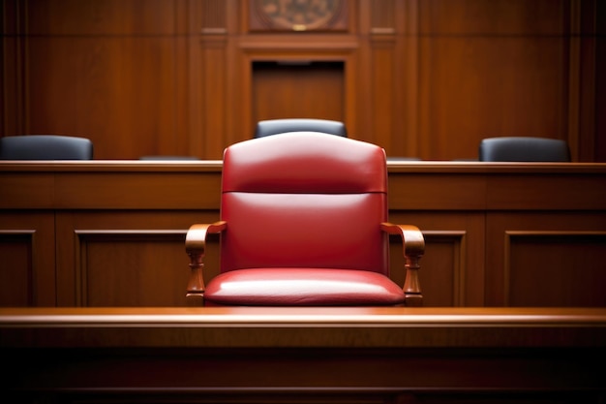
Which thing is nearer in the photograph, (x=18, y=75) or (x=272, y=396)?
(x=272, y=396)

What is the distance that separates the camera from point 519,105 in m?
4.71

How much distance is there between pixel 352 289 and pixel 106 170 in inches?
39.0

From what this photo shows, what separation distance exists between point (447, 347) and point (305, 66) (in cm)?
428

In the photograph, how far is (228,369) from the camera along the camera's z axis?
0.79 meters

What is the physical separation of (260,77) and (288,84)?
0.25 metres

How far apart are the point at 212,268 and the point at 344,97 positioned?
3141 millimetres

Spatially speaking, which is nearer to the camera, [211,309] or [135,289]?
[211,309]

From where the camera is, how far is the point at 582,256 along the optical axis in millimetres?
1936

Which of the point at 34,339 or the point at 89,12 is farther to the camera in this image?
the point at 89,12

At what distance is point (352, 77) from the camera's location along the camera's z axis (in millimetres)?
4668

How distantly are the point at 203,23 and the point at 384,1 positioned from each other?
1483 mm

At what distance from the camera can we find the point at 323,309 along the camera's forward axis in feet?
2.83

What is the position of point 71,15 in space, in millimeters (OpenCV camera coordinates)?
(-1890, -1515, 4629)

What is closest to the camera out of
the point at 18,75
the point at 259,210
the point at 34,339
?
the point at 34,339

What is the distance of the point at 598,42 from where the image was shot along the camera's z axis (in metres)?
4.65

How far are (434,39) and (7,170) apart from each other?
3.69 metres

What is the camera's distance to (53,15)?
4.62 m

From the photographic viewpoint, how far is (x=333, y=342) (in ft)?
2.56

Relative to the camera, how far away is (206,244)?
1.92 meters

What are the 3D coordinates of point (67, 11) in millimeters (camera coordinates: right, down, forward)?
(-1923, -1556, 4633)

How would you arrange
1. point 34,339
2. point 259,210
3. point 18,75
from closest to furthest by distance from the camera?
1. point 34,339
2. point 259,210
3. point 18,75

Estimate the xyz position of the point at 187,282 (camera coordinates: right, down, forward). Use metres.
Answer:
(-0.38, 0.27, 1.89)
